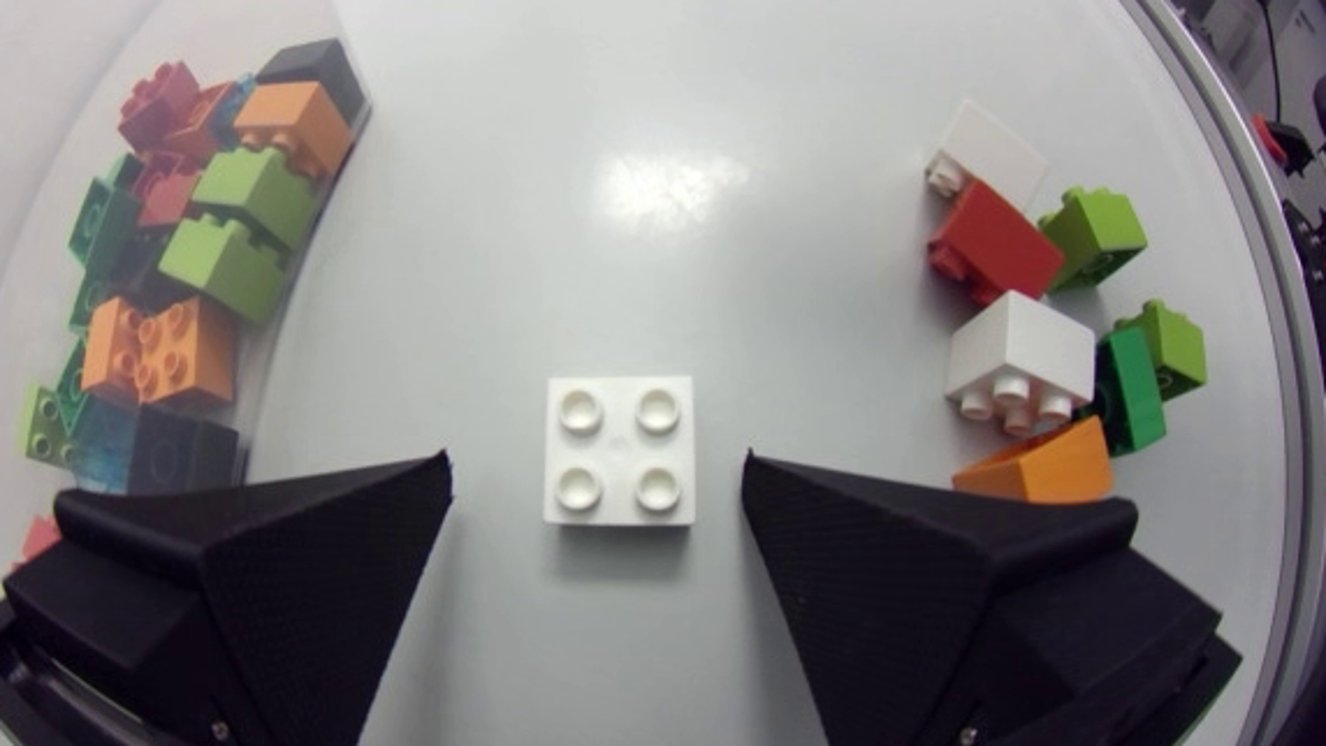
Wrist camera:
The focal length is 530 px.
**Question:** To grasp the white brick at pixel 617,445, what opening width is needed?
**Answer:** 31 mm

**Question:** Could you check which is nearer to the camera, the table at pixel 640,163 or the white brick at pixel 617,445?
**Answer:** the white brick

